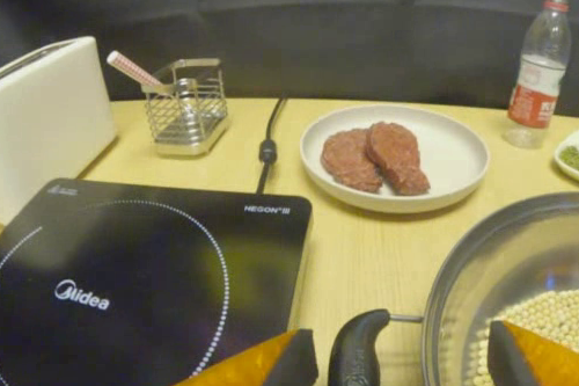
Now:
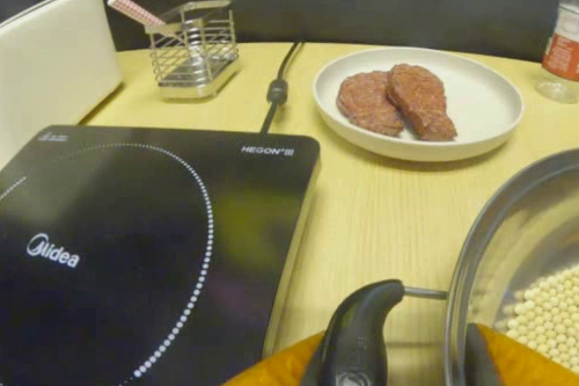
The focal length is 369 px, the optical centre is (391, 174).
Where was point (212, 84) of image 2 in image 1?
[205, 141]
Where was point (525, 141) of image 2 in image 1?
[491, 190]
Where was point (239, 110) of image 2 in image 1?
[232, 167]
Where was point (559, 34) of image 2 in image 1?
[522, 84]
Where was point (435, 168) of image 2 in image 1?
[412, 219]
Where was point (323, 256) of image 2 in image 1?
[319, 298]
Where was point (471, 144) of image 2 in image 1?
[443, 196]
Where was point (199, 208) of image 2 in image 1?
[212, 259]
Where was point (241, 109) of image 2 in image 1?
[234, 166]
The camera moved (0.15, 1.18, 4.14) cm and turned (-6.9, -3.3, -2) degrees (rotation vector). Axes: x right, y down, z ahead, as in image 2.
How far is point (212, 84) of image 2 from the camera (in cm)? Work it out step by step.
Same point in image 1: (205, 141)
Lens distortion: too large to triangulate
Depth by eye: about 37.8 cm
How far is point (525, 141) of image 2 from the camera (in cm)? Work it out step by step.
Same point in image 1: (491, 190)
Lens distortion: too large to triangulate
Depth by eye: about 35.8 cm
